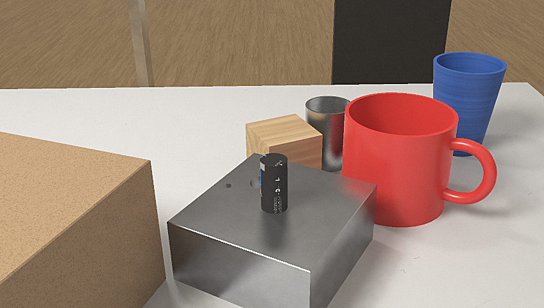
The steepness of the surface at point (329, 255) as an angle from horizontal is 90 deg.
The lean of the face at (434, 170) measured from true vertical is 0 deg.
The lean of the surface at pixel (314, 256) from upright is 90 deg.
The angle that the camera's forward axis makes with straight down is 62 deg.
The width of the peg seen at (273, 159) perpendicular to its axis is 19 mm.
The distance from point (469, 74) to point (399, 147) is 139 mm.
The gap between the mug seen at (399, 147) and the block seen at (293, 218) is 20 mm.
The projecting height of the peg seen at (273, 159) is 37 mm.
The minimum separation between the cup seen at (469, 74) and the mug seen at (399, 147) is 52 mm.
